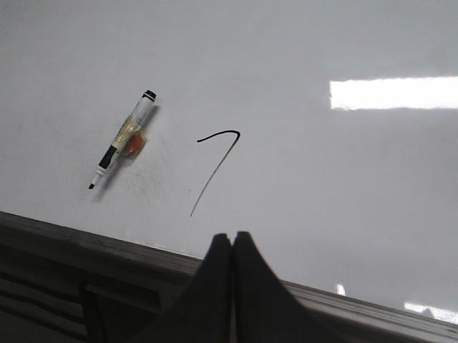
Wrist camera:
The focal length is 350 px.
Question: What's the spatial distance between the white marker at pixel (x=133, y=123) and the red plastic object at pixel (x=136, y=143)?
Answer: 1.0 inches

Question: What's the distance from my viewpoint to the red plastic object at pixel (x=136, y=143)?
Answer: 17.0 inches

